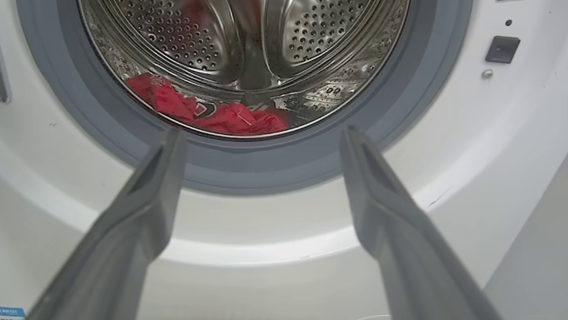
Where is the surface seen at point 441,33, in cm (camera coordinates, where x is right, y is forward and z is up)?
(12.6, 30.8, 10.0)

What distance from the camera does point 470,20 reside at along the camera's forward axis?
30.7cm

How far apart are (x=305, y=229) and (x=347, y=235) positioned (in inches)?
1.78

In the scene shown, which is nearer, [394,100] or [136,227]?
[136,227]

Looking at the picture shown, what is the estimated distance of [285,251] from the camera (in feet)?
1.431

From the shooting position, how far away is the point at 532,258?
80.9cm

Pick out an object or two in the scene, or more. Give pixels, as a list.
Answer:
- clothes [210,111]

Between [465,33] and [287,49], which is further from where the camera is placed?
[287,49]

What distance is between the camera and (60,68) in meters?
0.300

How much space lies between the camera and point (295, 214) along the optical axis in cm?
41.9

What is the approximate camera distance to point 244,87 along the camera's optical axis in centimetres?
75.5

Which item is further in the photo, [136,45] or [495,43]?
[136,45]

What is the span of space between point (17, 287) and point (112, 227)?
0.451 meters

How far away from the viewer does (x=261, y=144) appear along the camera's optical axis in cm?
44.0

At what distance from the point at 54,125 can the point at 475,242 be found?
0.436m

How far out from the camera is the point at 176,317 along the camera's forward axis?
0.480 m

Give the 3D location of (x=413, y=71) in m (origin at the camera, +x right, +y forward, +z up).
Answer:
(0.110, 0.332, 0.075)

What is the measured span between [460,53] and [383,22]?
1.188 ft
